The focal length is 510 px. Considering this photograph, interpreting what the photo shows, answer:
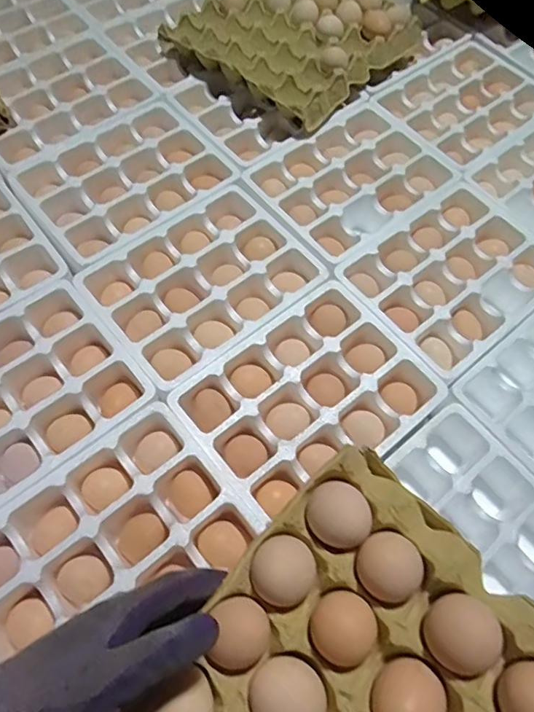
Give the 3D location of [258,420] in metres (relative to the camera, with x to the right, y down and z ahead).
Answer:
(-0.009, 0.066, 0.517)

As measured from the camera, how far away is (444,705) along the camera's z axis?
0.292 meters

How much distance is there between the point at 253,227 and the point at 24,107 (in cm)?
36.9

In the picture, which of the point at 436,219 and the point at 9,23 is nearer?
the point at 436,219

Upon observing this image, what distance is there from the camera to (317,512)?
33.7 centimetres

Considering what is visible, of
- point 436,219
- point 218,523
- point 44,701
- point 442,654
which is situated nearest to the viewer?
point 44,701

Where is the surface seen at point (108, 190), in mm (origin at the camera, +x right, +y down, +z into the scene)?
(-202, -211, 643)

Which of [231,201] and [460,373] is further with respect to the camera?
[231,201]

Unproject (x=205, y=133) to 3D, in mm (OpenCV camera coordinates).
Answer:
(-85, -303, 688)

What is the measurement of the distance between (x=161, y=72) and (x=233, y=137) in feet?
0.581

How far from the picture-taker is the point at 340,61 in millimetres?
702

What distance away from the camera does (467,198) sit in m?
0.666

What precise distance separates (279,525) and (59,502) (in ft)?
0.892

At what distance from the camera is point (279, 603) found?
0.320m

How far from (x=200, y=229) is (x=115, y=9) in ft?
1.477

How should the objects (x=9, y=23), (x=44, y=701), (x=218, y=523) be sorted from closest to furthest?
(x=44, y=701), (x=218, y=523), (x=9, y=23)

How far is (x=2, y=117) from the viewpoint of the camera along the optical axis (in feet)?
2.132

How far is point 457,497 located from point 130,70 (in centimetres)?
70.3

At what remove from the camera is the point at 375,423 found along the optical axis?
0.547m

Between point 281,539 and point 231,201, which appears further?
point 231,201

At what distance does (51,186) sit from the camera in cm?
65.2

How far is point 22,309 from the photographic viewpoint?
55.1cm

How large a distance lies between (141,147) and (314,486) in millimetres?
532
